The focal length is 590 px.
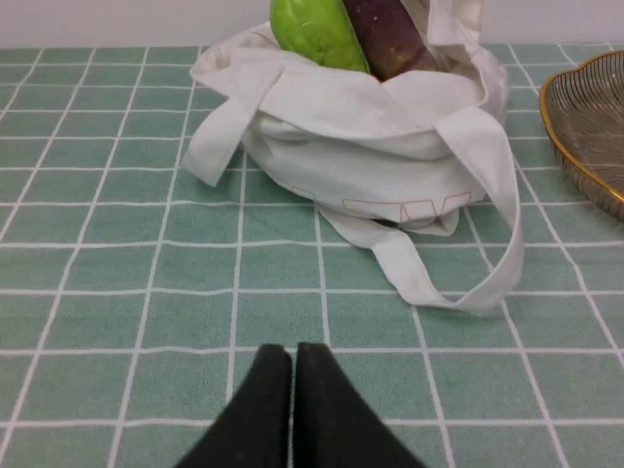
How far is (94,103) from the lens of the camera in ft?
1.50

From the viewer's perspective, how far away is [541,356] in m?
0.29

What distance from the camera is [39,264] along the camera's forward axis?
12.55 inches

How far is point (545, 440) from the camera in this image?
255mm

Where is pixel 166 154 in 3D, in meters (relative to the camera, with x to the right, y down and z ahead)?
(-0.102, -0.056, 0.406)

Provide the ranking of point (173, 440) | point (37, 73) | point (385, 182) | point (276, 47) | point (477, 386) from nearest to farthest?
point (173, 440), point (477, 386), point (385, 182), point (276, 47), point (37, 73)

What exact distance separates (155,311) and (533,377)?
0.610ft

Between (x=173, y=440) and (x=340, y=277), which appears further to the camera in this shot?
(x=340, y=277)

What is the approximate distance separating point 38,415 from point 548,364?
0.23 meters

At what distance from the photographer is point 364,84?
11.32 inches

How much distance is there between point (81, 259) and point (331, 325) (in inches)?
5.71

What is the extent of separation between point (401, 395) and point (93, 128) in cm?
29.8

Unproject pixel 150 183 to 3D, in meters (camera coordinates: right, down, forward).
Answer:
(-0.106, -0.033, 0.379)

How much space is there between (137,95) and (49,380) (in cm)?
27.2

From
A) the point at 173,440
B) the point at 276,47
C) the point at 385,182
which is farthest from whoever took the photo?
the point at 276,47

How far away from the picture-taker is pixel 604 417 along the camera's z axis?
265 millimetres

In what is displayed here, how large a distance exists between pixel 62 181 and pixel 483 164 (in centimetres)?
26.2

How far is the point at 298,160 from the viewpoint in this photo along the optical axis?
1.016ft

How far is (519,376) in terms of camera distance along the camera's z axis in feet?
0.92

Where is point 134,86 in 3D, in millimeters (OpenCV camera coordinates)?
(-146, -122, 481)

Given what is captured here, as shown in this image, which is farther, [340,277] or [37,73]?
[37,73]

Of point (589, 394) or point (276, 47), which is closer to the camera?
point (589, 394)

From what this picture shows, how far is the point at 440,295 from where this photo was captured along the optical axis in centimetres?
30.4
